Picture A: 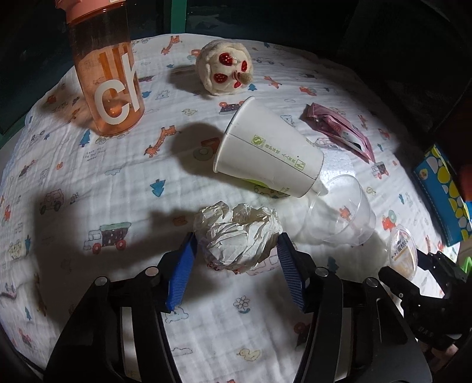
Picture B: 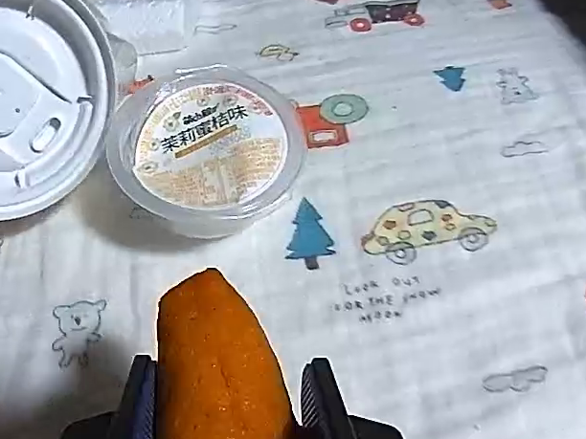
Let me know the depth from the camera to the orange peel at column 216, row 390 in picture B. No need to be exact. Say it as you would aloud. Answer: twelve centimetres
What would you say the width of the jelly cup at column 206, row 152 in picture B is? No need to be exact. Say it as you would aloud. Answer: seven centimetres
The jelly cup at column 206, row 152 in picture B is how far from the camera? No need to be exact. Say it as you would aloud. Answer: twenty centimetres
